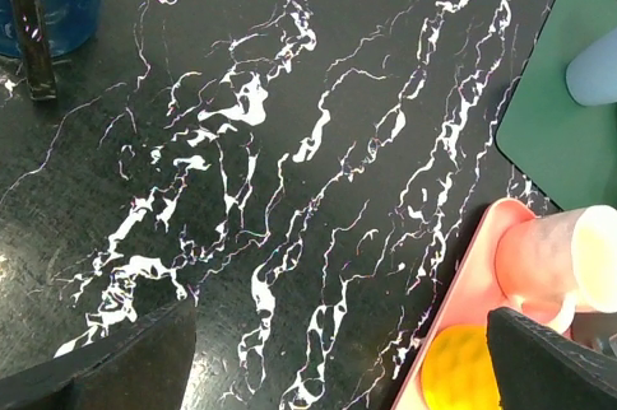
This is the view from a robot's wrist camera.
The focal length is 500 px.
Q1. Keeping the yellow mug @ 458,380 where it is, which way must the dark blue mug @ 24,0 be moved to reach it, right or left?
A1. Right.

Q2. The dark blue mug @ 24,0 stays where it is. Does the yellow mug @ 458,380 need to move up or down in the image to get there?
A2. Up.

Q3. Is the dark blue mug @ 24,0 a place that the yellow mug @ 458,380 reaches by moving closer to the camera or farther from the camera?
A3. Closer.

